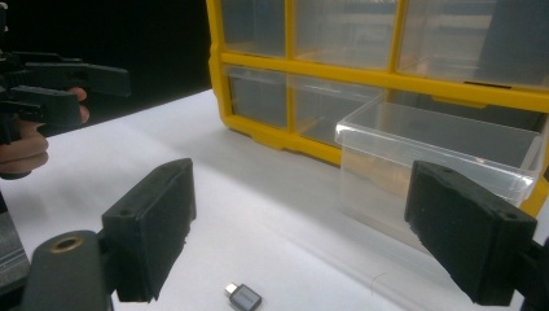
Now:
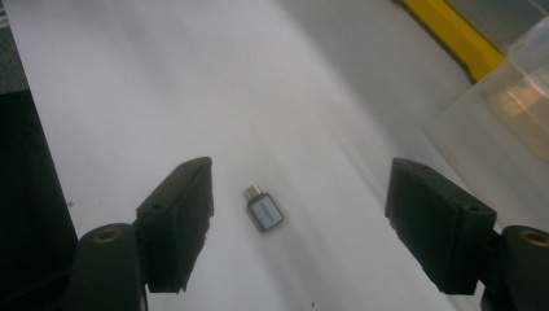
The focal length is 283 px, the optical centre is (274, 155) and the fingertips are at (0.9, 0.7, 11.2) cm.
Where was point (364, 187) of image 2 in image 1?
[319, 261]
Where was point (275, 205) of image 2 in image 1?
[251, 290]
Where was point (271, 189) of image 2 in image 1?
[246, 281]
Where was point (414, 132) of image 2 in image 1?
[338, 216]
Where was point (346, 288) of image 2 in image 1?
out of view
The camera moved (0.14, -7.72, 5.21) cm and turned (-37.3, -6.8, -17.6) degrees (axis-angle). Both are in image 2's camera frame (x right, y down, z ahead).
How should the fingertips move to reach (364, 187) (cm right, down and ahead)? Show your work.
Same point in image 1: (319, 261)
Lens distortion: small
Without the rotation = (319, 261) rotated by (37.3, 6.8, 17.6) degrees = (347, 87)
Disparity in y = 87 − 187 = -100 px
Pixels from centre = 87 − 155 = -68 px
Depth = (focal length × move down − pixels from centre × move ahead) ÷ disparity = (283 × (-7.72) − (-68) × 5.21) ÷ (-100) = (-2184.76 − (-354.28)) ÷ (-100) = -1830.48 ÷ (-100) = 18.3 cm
Right of the camera = (x − centre x) × depth ÷ focal length = (364 − 274) × 18.3 ÷ 283 = 5.8 cm
Down from the camera = (y − centre y) × depth ÷ focal length = (187 − 155) × 18.3 ÷ 283 = 2.1 cm
Offset = (right, down, depth) − fingertips = (5.8, 2.1, 18.3) − (0.9, 0.7, 11.2) = (4.9, 1.4, 7.1) cm
If I closed now, would that point be between the fingertips? no
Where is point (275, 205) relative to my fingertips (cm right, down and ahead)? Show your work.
Same point in image 1: (251, 290)
Lens distortion: small
Without the rotation = (251, 290) rotated by (37.3, 6.8, 17.6) degrees = (277, 91)
Disparity in y = 91 − 205 = -114 px
Pixels from centre = 91 − 155 = -64 px
Depth = (focal length × move down − pixels from centre × move ahead) ÷ disparity = (283 × (-7.72) − (-64) × 5.21) ÷ (-114) = (-2184.76 − (-333.44)) ÷ (-114) = -1851.32 ÷ (-114) = 16.2 cm
Right of the camera = (x − centre x) × depth ÷ focal length = (275 − 274) × 16.2 ÷ 283 = 0.1 cm
Down from the camera = (y − centre y) × depth ÷ focal length = (205 − 155) × 16.2 ÷ 283 = 2.9 cm
Offset = (right, down, depth) − fingertips = (0.1, 2.9, 16.2) − (0.9, 0.7, 11.2) = (-0.8, 2.2, 5.0) cm
If I closed now, would that point be between the fingertips? no
